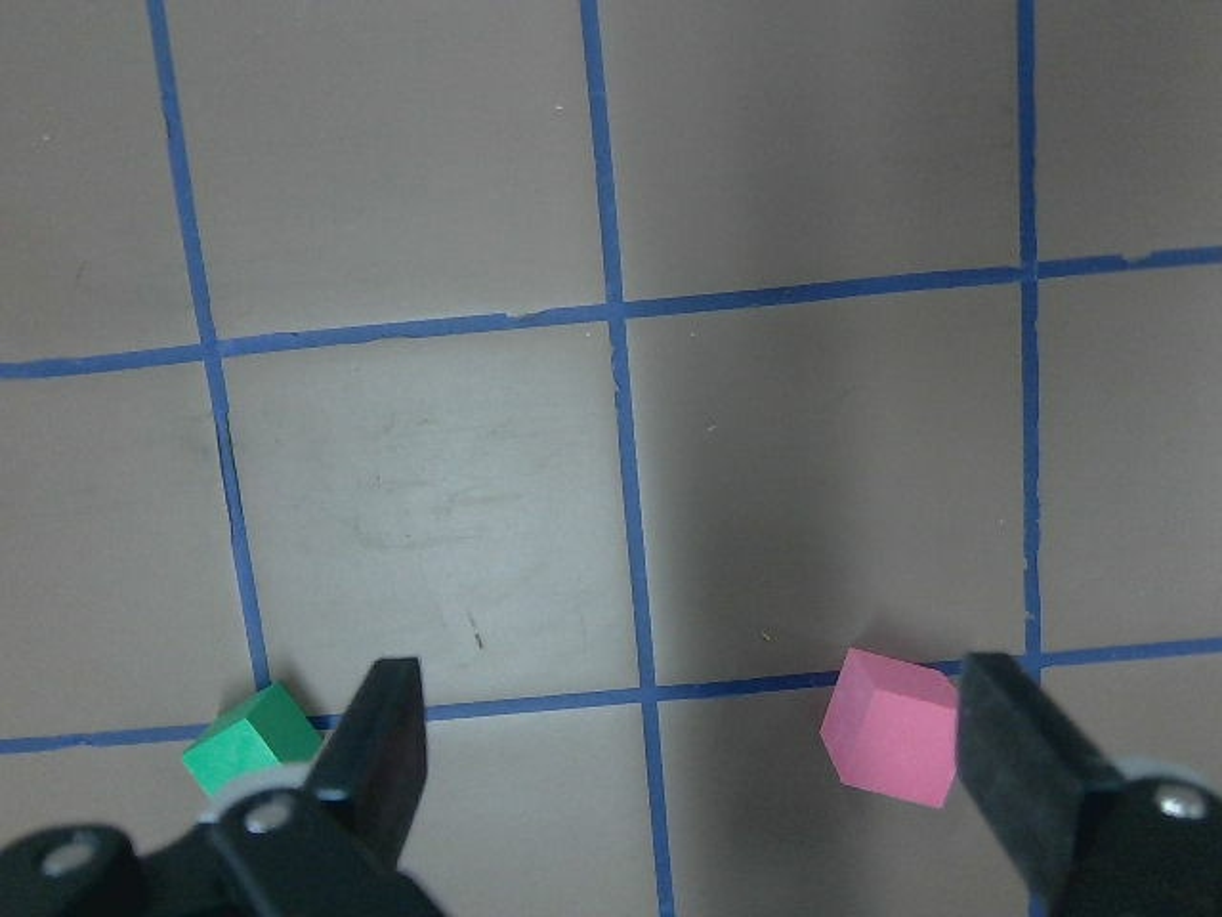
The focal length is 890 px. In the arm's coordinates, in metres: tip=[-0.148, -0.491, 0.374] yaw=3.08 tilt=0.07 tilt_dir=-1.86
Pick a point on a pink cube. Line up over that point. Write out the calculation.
Pink cube: at (892, 715)
Where the gripper would land: (651, 430)
Gap right in the picture ≈ 0.129 m
Gap up in the picture ≈ -0.153 m
Picture right, in the arm's axes = (cos(yaw), sin(yaw)) = (cos(3.08), sin(3.08)) = (-0.998, 0.062)
Picture up, in the arm's axes = (-sin(yaw), cos(yaw)) = (-0.062, -0.998)
Move = gap right × picture right + gap up × picture up = 0.129 × (-0.998, 0.062) + (-0.153) × (-0.062, -0.998) = (-0.119, 0.161) m
Goal = tip + move = (-0.148, -0.491) + (-0.119, 0.161) = (-0.267, -0.330) m
Distance to move = √((-0.119)² + 0.161²) = 0.200 m
Lined up before the move (within 0.02 m)? 0.200 ≥ 0.02, so no
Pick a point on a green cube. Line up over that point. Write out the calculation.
Green cube: at (264, 730)
Where the gripper would land: (651, 430)
Gap right in the picture ≈ -0.228 m
Gap up in the picture ≈ -0.168 m
Picture right, in the arm's axes = (cos(yaw), sin(yaw)) = (cos(3.08), sin(3.08)) = (-0.998, 0.062)
Picture up, in the arm's axes = (-sin(yaw), cos(yaw)) = (-0.062, -0.998)
Move = gap right × picture right + gap up × picture up = -0.228 × (-0.998, 0.062) + (-0.168) × (-0.062, -0.998) = (0.238, 0.154) m
Goal = tip + move = (-0.148, -0.491) + (0.238, 0.154) = (0.090, -0.337) m
Distance to move = √(0.238² + 0.154²) = 0.283 m
Lined up before the move (within 0.02 m)? 0.283 ≥ 0.02, so no
